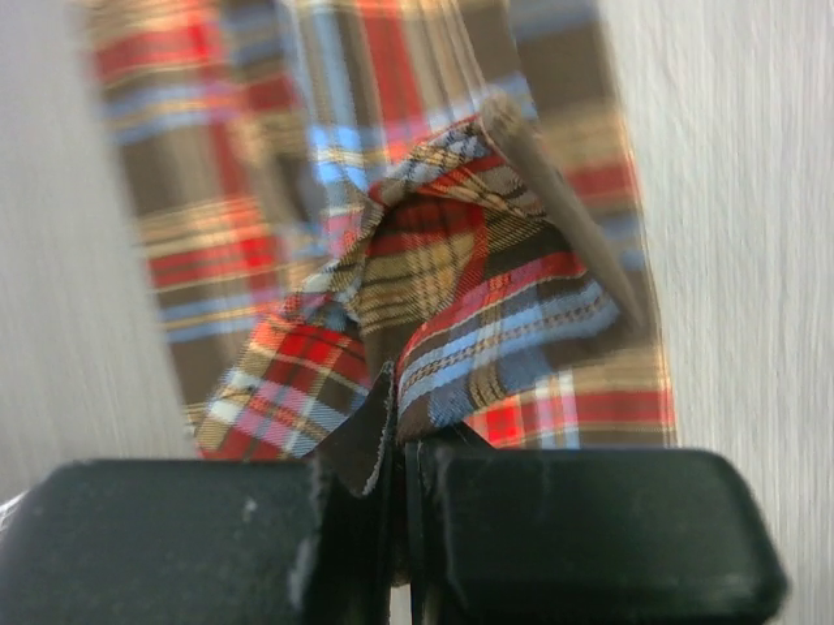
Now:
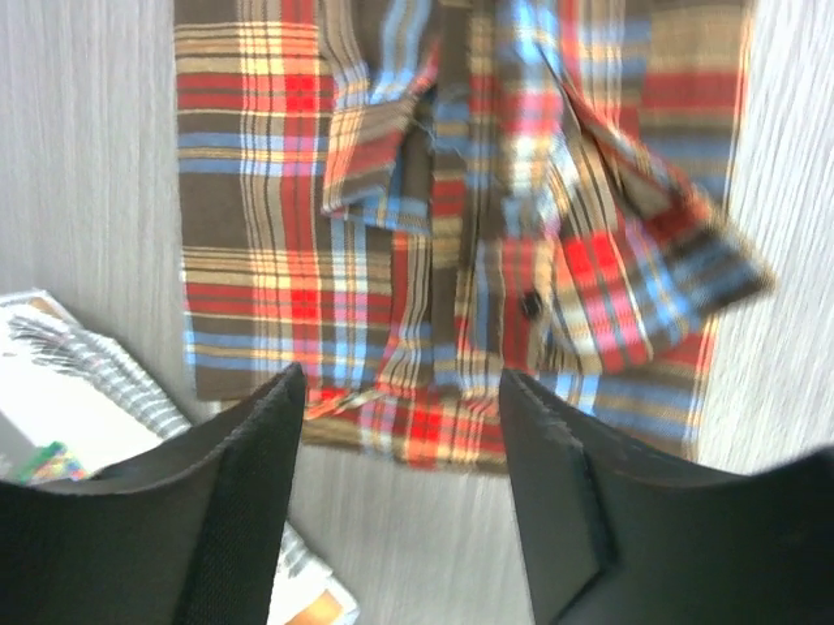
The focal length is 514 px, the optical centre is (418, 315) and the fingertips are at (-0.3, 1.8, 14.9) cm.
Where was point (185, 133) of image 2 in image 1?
[165, 308]
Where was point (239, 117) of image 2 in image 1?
[206, 286]
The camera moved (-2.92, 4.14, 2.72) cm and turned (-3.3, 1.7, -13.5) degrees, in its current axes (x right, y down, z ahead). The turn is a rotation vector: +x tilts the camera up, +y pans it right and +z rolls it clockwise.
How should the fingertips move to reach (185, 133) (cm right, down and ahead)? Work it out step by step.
Same point in image 1: (165, 308)
Lens distortion: small
Without the rotation = (165, 308) rotated by (3.3, -1.7, 13.5) degrees = (157, 216)
Disparity in y = 216 - 133 = 83 px
Pixels from centre = 216 - 315 = -99 px
Depth = (focal length * move down - pixels from centre * move ahead) / disparity = (514 * 4.14 - (-99) * 2.72) / 83 = (2127.96 - (-269.28)) / 83 = 2397.24 / 83 = 28.9 cm
Right of the camera: about -13.2 cm
Down from the camera: about -10.4 cm
From the fingertips = (right, down, depth) - fingertips = (-13.2, -10.4, 28.9) - (-0.3, 1.8, 14.9) = (-12.9, -12.2, 14.0) cm
Would the fingertips close on that exact spot? no
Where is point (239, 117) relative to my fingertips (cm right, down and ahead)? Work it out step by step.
Same point in image 1: (206, 286)
Lens distortion: small
Without the rotation = (206, 286) rotated by (3.3, -1.7, 13.5) degrees = (203, 204)
Disparity in y = 204 - 117 = 87 px
Pixels from centre = 204 - 315 = -111 px
Depth = (focal length * move down - pixels from centre * move ahead) / disparity = (514 * 4.14 - (-111) * 2.72) / 87 = (2127.96 - (-301.92)) / 87 = 2429.88 / 87 = 27.9 cm
Right of the camera: about -9.8 cm
Down from the camera: about -10.9 cm
From the fingertips = (right, down, depth) - fingertips = (-9.8, -10.9, 27.9) - (-0.3, 1.8, 14.9) = (-9.5, -12.7, 13.0) cm
Would the fingertips close on that exact spot? no
